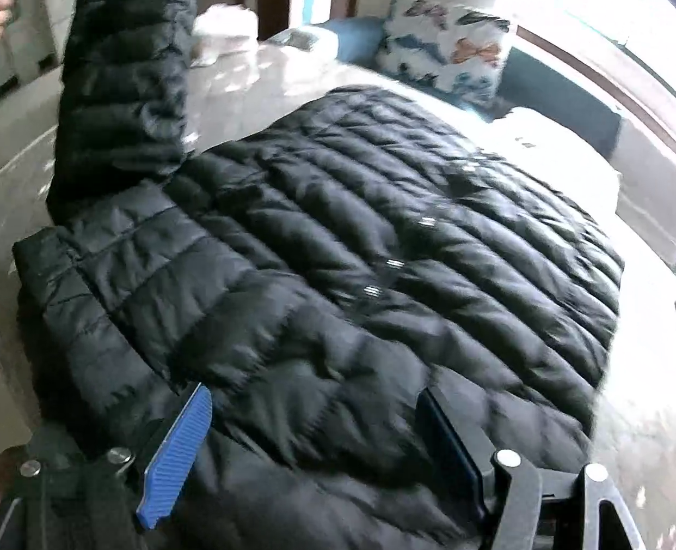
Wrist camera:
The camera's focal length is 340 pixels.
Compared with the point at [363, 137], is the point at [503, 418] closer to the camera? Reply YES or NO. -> YES
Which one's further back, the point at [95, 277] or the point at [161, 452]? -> The point at [95, 277]
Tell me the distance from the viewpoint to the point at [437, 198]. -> 32.7 cm
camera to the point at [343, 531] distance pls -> 12.2 cm
